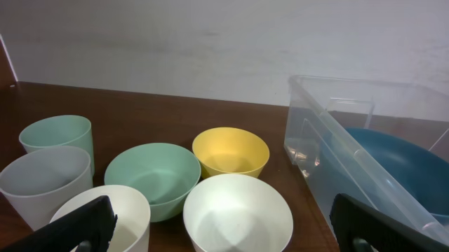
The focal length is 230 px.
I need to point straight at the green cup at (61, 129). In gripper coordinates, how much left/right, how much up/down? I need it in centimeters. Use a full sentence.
To center the green cup at (61, 129) on the tool axis, the gripper moves 22.5 cm left and 6.8 cm down.
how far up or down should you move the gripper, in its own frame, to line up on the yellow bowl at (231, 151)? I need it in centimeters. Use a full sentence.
The TCP, moving up or down in the end effector's frame to center on the yellow bowl at (231, 151), needs to go 14.8 cm down.
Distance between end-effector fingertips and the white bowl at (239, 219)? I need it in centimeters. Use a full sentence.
Distance from the claw tips to the white bowl at (239, 219) is estimated at 21.1 cm.
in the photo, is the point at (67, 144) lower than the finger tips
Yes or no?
No.
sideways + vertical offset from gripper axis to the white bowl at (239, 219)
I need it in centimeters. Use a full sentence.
The sideways and vertical offset from the gripper's axis to the white bowl at (239, 219) is 1.9 cm right and 16.0 cm down.
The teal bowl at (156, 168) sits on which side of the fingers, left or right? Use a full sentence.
To center on the teal bowl at (156, 168), the arm must translate left.
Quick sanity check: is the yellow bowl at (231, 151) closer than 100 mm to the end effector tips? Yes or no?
No.
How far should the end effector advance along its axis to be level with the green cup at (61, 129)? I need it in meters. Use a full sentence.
In the pointing direction, the distance still to close between the jaws and the green cup at (61, 129) is 0.205 m.
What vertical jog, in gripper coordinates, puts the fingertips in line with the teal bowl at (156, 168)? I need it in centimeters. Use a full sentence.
The gripper's vertical error to the teal bowl at (156, 168), expressed in its own frame, is 13.9 cm down.
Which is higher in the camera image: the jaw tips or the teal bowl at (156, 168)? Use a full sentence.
In the camera image, the teal bowl at (156, 168) appears higher than the jaw tips.
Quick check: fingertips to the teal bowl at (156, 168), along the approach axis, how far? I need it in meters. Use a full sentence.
Counting only the direction the gripper points, the teal bowl at (156, 168) is ahead of the jaw tips by 0.214 m.
